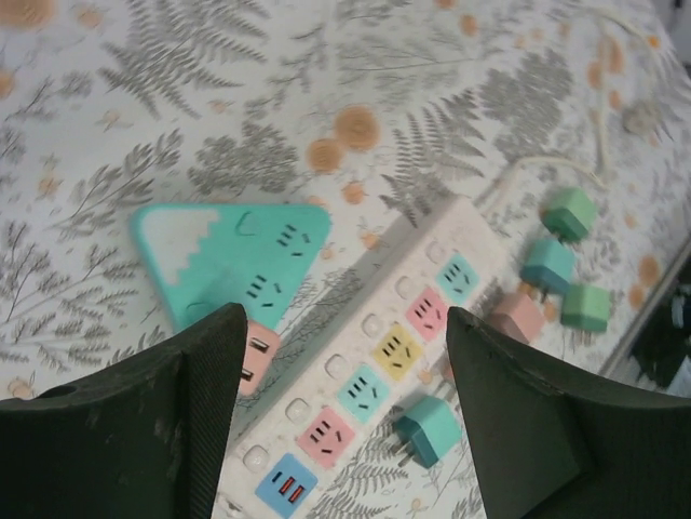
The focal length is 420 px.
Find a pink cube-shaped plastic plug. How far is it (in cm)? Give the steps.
Position in the image: (516, 318)
Edges: (500, 303), (539, 332)
Size in pixels = √((539 - 500)² + (332 - 303)²) = 49 px
Physical size ≈ 4.6 cm
Distance from the camera = focal length · physical size / size in pixels = 420 · 4.6 / 49 = 39.4 cm
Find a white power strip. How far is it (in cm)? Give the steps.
Position in the image: (365, 364)
Edges: (323, 332), (400, 399)
Size in pixels = √((400 - 323)² + (399 - 332)²) = 102 px
Physical size ≈ 8.2 cm
Distance from the camera = focal length · physical size / size in pixels = 420 · 8.2 / 102 = 33.8 cm
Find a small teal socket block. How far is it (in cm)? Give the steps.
Position in the image: (569, 216)
Edges: (551, 201), (591, 226)
Size in pixels = √((591 - 551)² + (226 - 201)²) = 47 px
Physical size ≈ 4.8 cm
Distance from the camera = focal length · physical size / size in pixels = 420 · 4.8 / 47 = 42.9 cm
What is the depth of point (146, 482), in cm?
7.8
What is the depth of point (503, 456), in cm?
9.4
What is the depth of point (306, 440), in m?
0.30
